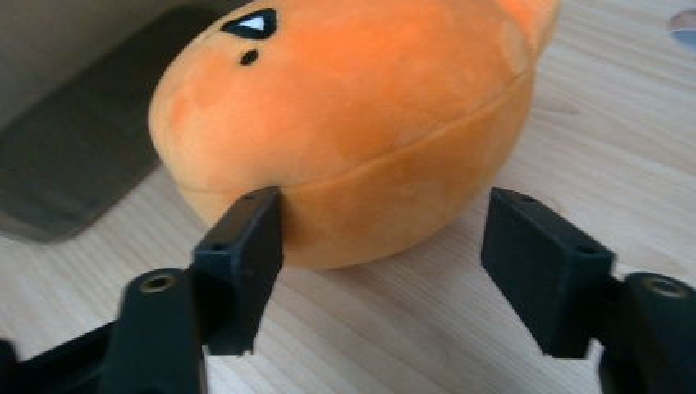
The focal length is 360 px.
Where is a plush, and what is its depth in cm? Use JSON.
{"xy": [348, 102], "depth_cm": 8.3}
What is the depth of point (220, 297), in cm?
6.8
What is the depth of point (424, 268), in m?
0.16
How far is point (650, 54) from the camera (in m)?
0.21
